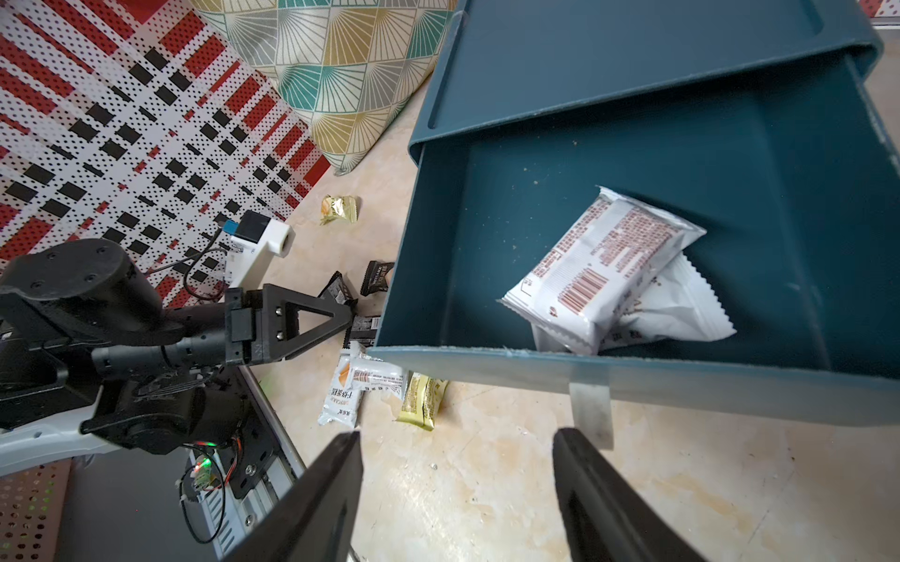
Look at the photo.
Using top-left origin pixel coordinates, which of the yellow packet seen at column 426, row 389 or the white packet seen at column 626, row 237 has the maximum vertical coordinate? the yellow packet
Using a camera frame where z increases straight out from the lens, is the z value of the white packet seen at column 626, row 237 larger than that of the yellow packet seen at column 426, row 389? no
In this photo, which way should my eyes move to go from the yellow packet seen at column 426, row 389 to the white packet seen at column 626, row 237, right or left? right
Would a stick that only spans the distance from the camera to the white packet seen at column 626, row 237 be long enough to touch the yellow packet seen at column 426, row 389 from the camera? no
